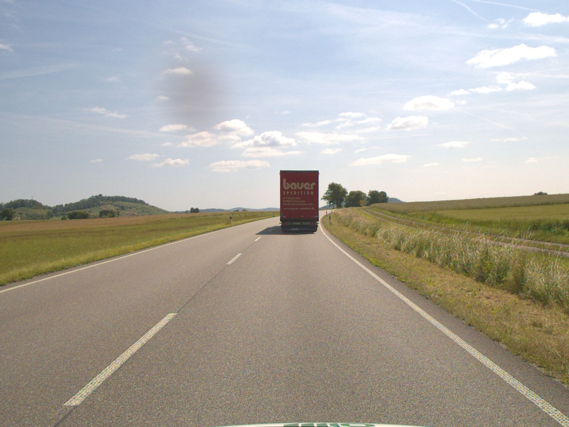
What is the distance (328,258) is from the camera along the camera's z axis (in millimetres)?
18478

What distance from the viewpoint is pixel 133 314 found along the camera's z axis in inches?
331

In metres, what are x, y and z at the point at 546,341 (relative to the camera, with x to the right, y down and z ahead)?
(2.92, 1.36, 6.34)

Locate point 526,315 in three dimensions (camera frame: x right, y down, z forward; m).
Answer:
(3.54, 1.42, 8.31)

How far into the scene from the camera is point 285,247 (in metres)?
23.3

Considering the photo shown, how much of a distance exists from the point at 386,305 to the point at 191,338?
149 inches

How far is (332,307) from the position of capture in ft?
30.0

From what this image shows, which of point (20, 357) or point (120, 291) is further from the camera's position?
point (120, 291)

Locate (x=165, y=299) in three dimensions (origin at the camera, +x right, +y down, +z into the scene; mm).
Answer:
(-2030, 1403, 9894)

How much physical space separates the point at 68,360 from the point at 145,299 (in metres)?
3.90

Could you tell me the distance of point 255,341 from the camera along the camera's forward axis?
679cm

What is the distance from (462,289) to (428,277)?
5.66 feet

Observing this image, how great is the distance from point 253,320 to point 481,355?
3.15 meters

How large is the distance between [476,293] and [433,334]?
12.0ft

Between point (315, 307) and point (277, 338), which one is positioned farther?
point (315, 307)

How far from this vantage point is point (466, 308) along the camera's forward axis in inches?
352

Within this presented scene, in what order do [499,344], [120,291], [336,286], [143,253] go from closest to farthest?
[499,344]
[120,291]
[336,286]
[143,253]

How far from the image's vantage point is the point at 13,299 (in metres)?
10.2

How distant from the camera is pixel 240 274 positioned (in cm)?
1359

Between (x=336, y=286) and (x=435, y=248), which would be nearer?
(x=336, y=286)

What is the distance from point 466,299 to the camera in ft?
31.9

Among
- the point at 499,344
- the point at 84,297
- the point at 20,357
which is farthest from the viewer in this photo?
the point at 84,297

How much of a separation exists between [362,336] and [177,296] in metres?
4.29
